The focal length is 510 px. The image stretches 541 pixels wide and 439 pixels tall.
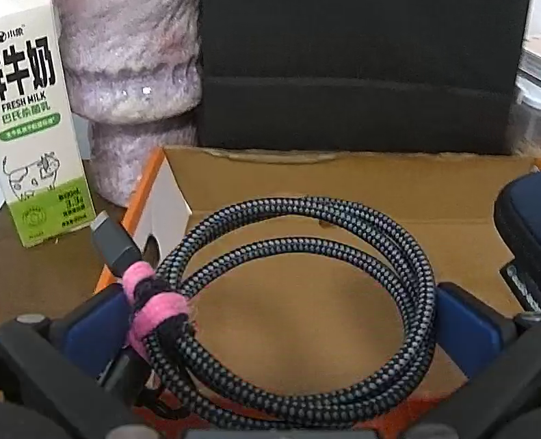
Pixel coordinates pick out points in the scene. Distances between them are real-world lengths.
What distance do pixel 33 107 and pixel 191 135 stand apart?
135mm

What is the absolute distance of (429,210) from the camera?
431 mm

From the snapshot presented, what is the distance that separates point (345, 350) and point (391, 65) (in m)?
0.21

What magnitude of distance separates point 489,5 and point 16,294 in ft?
1.40

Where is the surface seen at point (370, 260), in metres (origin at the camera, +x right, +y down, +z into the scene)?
(0.032, 0.013, 0.164)

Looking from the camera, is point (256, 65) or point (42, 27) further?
point (256, 65)

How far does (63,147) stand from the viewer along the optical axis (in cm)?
38.3

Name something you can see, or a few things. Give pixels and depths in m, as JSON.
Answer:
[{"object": "pink strap", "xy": [149, 311], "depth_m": 0.135}]

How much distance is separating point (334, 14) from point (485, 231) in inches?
9.14

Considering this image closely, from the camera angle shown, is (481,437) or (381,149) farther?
(381,149)

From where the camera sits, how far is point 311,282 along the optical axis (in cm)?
38.2

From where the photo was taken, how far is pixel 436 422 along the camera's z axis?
66 millimetres

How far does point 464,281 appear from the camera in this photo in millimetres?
383

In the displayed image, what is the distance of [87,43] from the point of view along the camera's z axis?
349 millimetres

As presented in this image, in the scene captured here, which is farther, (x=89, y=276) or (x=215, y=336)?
(x=89, y=276)

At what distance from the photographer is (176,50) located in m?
0.37

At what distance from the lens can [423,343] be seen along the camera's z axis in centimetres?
13.3

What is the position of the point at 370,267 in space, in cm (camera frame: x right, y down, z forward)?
(3.2, 1.6, 16.4)
